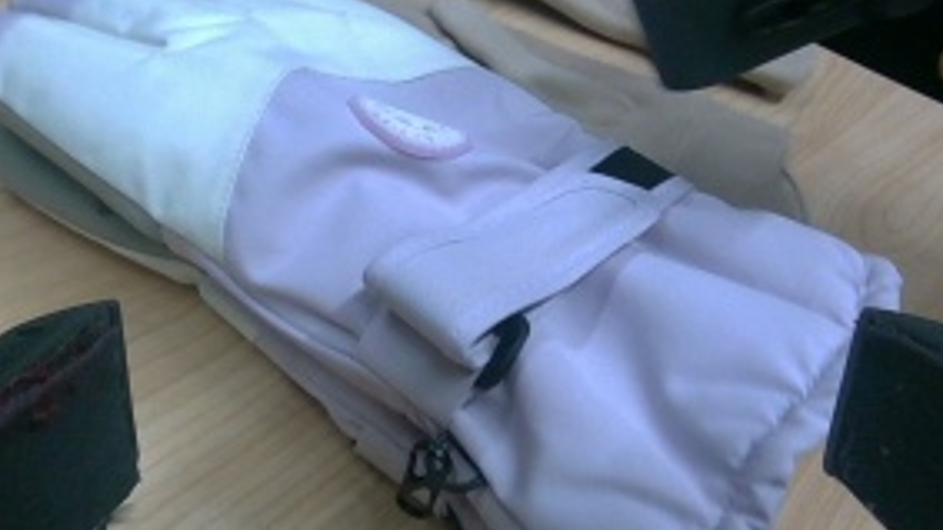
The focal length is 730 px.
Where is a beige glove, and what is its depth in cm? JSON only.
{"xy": [721, 148], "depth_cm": 30.6}
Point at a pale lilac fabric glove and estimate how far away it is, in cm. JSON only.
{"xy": [561, 331], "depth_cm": 13.8}
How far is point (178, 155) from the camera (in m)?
0.166
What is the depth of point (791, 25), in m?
0.147
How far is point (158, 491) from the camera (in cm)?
17.4
